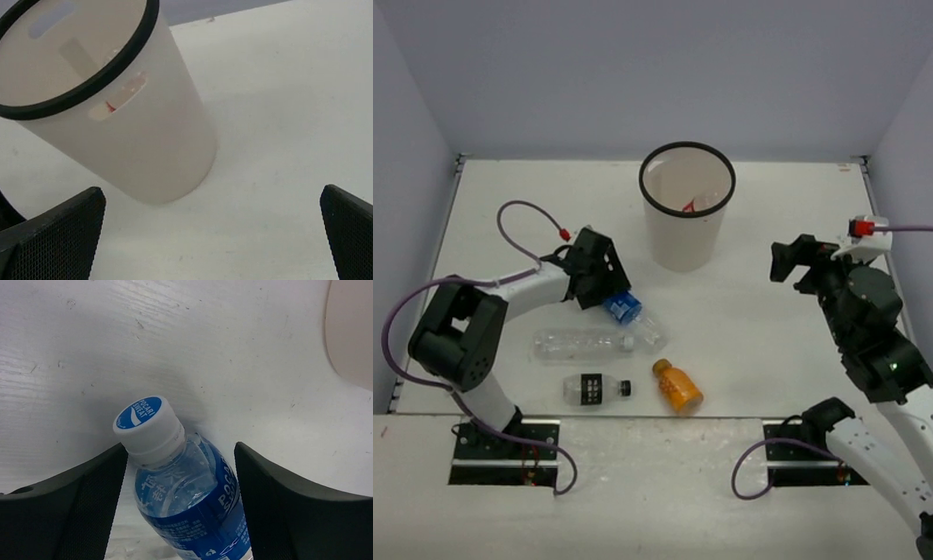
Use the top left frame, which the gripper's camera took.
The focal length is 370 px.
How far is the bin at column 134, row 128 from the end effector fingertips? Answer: 215 mm
